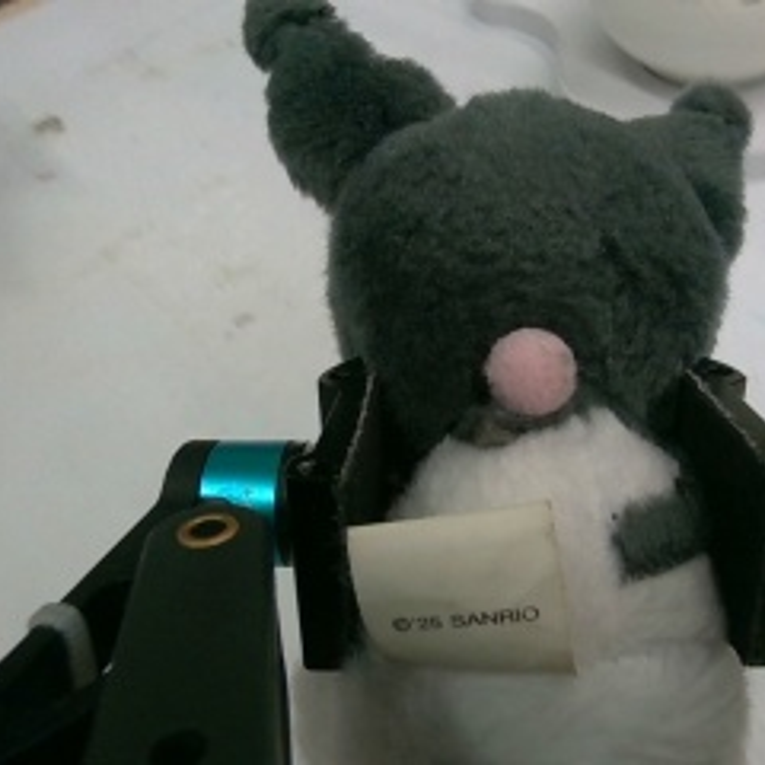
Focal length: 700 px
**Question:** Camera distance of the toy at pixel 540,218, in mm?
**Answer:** Roughly 79 millimeters

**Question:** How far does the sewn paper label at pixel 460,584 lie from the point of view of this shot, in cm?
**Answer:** Roughly 6.9 centimeters

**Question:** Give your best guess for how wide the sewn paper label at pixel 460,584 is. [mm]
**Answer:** Roughly 21 millimeters

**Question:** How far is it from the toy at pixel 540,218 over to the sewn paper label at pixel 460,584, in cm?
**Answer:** Roughly 4.1 centimeters

